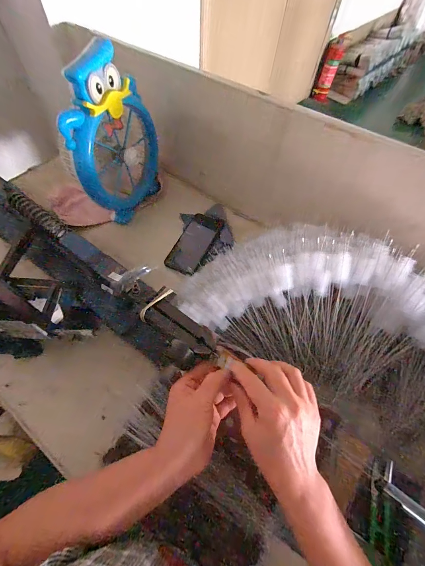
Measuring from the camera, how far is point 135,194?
0.657m

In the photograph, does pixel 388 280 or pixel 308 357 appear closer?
pixel 388 280

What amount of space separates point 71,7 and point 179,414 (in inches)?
38.58

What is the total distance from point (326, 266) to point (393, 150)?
0.230 m

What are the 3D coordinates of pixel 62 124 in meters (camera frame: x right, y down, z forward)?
(-0.255, -0.270, 0.449)

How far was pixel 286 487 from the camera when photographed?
0.827 feet

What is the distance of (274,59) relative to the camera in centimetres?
203.7

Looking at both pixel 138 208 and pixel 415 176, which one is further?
pixel 138 208

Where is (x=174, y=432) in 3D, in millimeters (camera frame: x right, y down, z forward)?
(-41, 162, 286)

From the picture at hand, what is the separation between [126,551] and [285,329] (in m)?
0.328

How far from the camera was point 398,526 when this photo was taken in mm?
324

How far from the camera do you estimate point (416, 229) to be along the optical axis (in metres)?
0.505

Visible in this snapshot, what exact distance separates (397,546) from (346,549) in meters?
0.143

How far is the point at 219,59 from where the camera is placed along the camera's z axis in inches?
78.61

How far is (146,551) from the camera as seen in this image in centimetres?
25.3

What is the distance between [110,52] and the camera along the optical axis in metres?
0.454

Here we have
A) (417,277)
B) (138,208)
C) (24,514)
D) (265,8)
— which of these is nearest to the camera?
(24,514)

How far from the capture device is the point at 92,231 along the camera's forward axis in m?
0.606

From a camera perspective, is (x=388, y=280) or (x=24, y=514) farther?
(x=388, y=280)

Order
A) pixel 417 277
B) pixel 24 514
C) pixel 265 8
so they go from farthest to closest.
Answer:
pixel 265 8
pixel 417 277
pixel 24 514

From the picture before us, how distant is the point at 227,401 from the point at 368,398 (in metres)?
0.257

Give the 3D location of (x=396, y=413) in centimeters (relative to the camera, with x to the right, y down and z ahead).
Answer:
(29.4, 20.9, 42.2)

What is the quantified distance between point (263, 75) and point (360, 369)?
2481 mm
